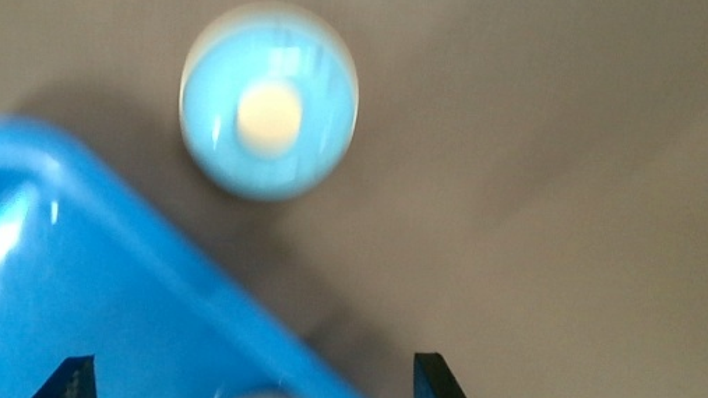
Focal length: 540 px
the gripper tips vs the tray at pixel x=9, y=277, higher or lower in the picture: Lower.
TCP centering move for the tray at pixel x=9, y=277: 0.098 m to the left / 0.012 m up.
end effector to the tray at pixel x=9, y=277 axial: 0.048 m.
